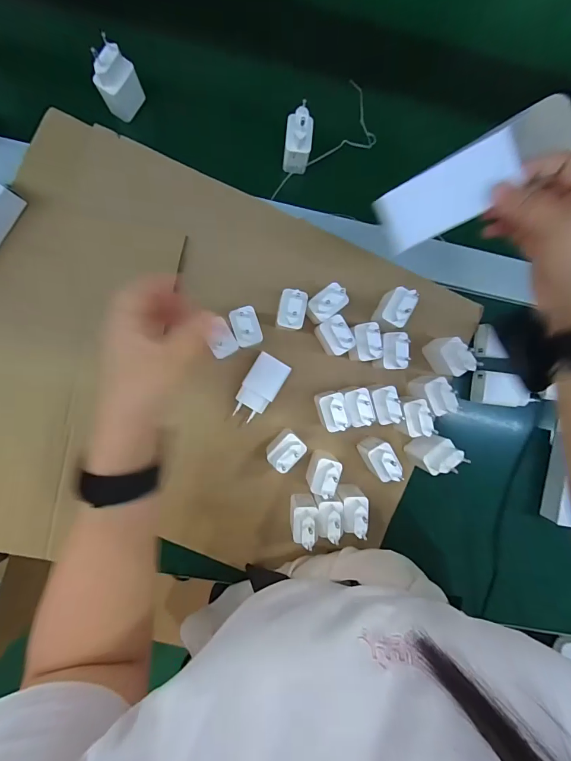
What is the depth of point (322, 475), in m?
0.393
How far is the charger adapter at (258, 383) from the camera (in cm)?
42.0
